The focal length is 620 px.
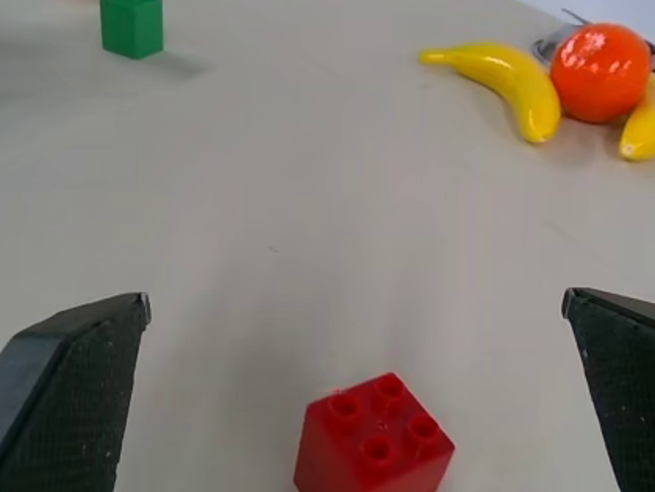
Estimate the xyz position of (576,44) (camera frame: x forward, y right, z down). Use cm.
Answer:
(48.3, 19.4, -15.8)

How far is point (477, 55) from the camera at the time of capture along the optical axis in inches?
20.06

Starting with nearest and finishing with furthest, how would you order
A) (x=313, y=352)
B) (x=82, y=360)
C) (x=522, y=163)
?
(x=82, y=360) < (x=313, y=352) < (x=522, y=163)

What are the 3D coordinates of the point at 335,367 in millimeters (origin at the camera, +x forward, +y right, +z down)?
(243, 3, 48)

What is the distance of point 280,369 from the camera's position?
239 millimetres

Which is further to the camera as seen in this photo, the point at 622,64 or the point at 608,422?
the point at 622,64

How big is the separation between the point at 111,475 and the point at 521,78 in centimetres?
45.4

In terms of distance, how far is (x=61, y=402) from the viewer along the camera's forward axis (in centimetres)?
6.9

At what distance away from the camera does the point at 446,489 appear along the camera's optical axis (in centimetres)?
20.6

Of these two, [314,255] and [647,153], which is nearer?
[314,255]

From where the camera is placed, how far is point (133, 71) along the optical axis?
1.463 feet

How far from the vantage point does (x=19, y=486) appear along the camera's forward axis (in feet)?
0.20

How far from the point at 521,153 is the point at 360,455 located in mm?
316

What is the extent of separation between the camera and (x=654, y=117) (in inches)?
17.98

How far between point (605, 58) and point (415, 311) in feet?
1.02

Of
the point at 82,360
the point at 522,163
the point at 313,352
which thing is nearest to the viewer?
the point at 82,360

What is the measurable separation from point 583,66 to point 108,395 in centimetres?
47.9

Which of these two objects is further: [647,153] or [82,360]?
[647,153]

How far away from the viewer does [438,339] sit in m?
0.27

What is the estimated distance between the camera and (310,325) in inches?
10.30

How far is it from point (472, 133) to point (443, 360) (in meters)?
0.24

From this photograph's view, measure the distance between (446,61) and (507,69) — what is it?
6.1 cm

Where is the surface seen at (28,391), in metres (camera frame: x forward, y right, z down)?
(0.065, -0.032, 0.016)
